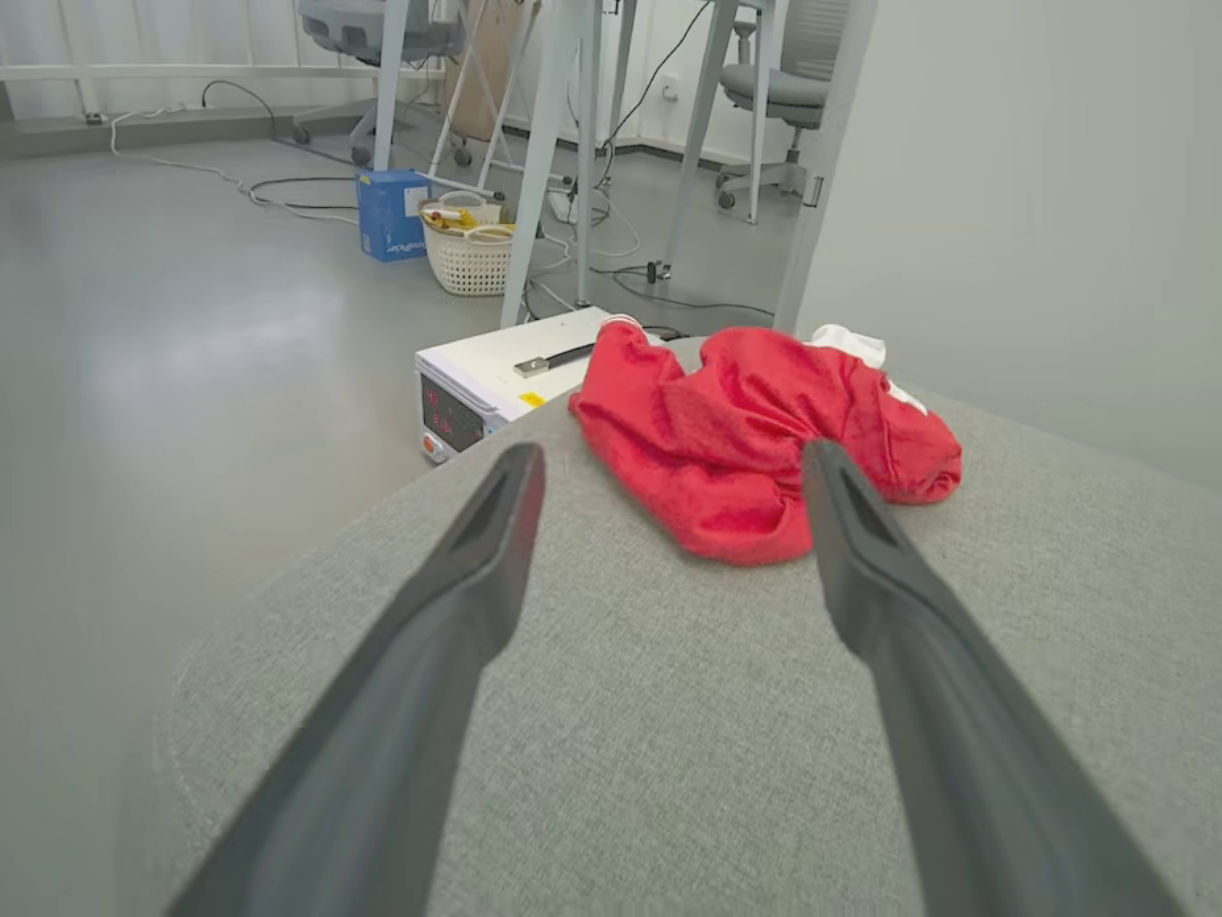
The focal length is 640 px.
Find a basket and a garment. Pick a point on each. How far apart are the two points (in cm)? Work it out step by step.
Basket: pixel (466, 250), depth ≈ 139.7 cm
Garment: pixel (728, 438), depth ≈ 31.9 cm
Difference across the image ≈ 57.5 cm
Depth difference = 139.7 - 31.9 = 107.8 cm
Distance = √(difference across the image² + depth difference²) = √(57.5² + 107.8²) = 122.2 cm
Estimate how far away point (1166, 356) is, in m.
0.60
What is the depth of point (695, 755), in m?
0.23
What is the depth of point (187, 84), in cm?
235.7
